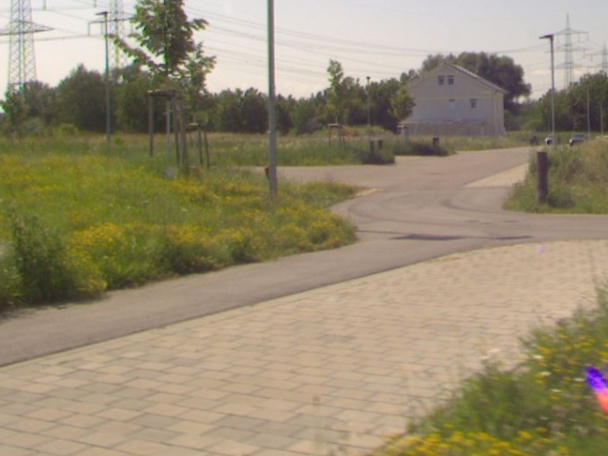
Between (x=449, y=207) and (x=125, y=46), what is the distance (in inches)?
292

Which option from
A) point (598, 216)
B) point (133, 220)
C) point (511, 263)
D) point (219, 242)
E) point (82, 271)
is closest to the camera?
point (82, 271)

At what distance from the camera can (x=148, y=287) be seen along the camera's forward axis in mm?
9348

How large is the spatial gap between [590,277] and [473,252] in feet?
7.90

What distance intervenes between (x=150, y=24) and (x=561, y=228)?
965cm

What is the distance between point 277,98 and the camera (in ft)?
55.2

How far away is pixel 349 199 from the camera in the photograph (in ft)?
77.5

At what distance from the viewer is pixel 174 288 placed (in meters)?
9.23

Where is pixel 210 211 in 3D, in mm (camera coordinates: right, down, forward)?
(-1404, -269, 14787)

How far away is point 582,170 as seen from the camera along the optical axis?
23415 mm

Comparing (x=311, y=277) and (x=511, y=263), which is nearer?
(x=311, y=277)

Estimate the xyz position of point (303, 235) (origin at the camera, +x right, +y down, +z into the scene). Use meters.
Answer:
(0.02, 0.10, 12.73)

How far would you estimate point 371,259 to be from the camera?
35.7ft

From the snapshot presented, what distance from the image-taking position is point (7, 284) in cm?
831

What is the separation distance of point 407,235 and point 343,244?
1.43 meters

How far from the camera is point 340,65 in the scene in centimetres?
4377

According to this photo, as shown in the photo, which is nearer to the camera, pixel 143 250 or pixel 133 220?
pixel 143 250

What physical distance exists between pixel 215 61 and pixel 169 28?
10.4 metres

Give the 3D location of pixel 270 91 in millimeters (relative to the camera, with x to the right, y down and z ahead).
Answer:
(-572, -2344, 16626)

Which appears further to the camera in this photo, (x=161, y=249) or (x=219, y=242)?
(x=219, y=242)

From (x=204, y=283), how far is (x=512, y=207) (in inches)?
399

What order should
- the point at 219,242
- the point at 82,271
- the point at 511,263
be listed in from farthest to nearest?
the point at 219,242, the point at 511,263, the point at 82,271

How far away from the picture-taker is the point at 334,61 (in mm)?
43792
